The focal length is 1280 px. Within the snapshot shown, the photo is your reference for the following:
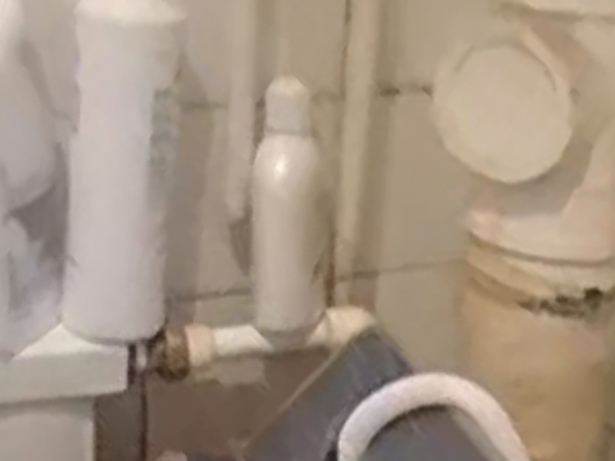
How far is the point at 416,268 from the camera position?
3.523 feet

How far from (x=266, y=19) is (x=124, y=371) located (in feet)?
0.90

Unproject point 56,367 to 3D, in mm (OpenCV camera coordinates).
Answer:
(-179, 98, 902)

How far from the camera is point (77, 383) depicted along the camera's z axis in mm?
907

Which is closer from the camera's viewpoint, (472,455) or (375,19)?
(472,455)

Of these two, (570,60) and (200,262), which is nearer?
(570,60)

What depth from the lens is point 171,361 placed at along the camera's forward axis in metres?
0.92

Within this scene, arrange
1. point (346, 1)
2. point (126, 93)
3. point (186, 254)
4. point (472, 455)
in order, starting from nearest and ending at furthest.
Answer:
point (472, 455) < point (126, 93) < point (346, 1) < point (186, 254)

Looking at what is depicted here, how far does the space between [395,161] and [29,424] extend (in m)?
0.35

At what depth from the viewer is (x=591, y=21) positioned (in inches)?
31.24

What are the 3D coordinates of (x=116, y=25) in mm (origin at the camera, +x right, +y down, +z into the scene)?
(-125, -133, 826)

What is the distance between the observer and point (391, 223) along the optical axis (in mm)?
1038

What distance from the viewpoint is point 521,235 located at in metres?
0.85

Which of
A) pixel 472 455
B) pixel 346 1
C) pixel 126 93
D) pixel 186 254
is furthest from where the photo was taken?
pixel 186 254

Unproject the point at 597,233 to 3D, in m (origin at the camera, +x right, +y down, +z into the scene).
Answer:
(0.190, 0.002, 0.853)

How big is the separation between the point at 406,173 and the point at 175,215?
0.19 meters

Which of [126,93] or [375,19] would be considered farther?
[375,19]

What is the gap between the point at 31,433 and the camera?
916 mm

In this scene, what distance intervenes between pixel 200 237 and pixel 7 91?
0.24 meters

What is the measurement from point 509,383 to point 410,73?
25.7 centimetres

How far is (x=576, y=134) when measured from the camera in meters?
0.82

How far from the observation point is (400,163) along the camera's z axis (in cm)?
101.9
